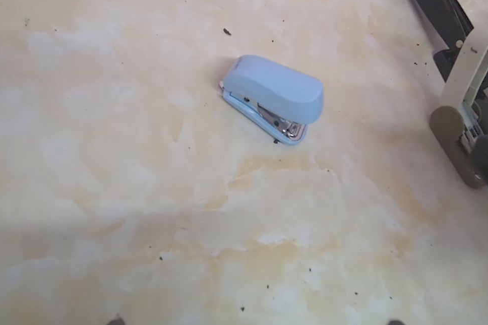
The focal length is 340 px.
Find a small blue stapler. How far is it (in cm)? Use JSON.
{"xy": [272, 93], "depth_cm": 19.4}
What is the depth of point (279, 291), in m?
0.187
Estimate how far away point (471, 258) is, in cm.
24.0
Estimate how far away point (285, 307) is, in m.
0.185
